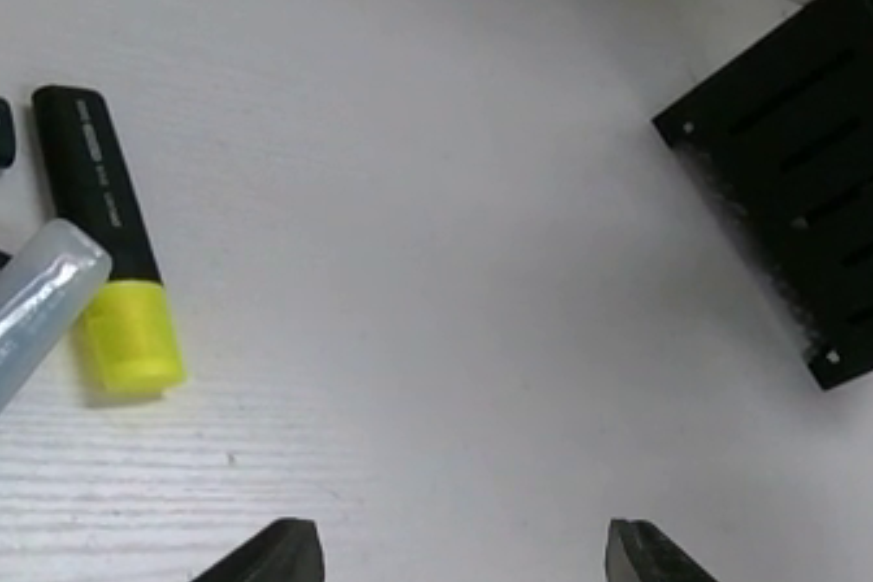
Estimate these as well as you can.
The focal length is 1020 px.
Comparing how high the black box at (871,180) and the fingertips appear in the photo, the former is higher.
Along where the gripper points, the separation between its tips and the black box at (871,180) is 34.7 centimeters.
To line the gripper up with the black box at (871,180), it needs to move 19.9 centimeters right.
